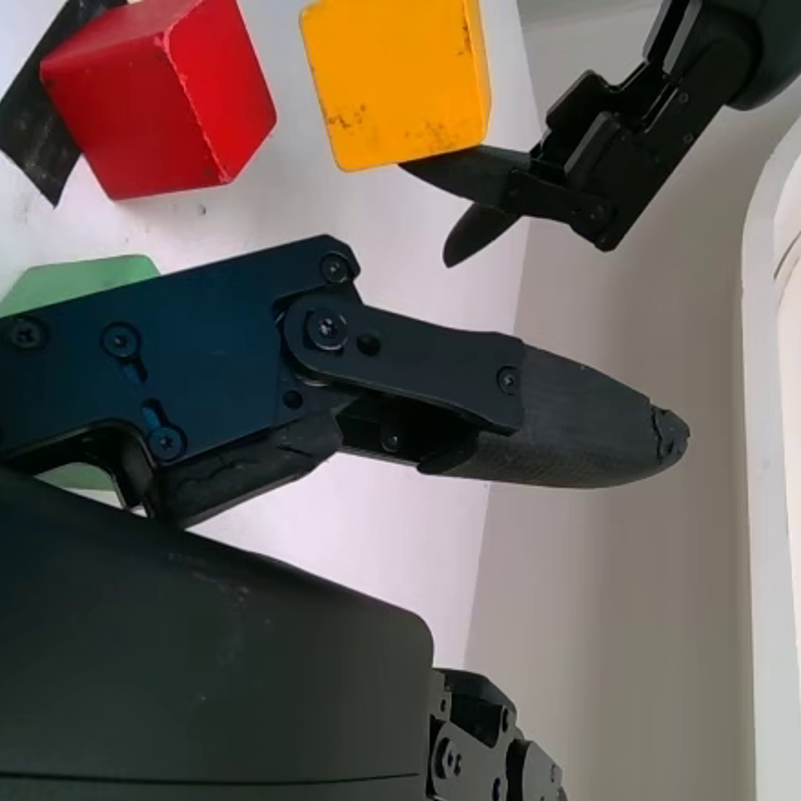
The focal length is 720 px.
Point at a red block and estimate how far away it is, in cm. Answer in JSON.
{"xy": [157, 90], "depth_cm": 20.6}
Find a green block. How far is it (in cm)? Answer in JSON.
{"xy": [53, 283], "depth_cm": 20.6}
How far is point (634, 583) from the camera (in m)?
0.925
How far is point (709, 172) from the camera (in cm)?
133.6
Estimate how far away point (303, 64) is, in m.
0.385
